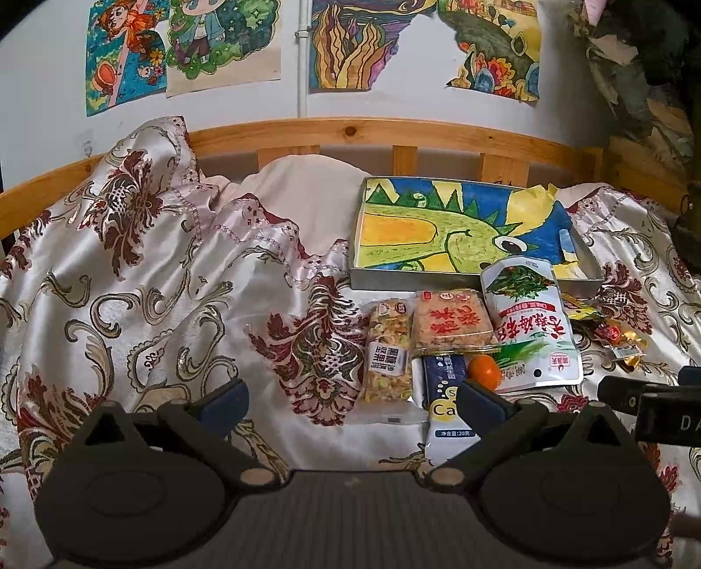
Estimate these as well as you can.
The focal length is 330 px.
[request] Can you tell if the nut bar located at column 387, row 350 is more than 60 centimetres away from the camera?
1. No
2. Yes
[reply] 1
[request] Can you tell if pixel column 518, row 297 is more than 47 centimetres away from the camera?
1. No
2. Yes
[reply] 1
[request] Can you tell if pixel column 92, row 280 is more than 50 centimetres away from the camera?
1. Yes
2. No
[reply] 2
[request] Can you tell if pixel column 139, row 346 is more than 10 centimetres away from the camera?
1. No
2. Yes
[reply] 2
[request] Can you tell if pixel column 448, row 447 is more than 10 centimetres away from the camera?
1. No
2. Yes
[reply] 2
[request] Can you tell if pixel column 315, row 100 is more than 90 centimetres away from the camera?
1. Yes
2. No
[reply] 2
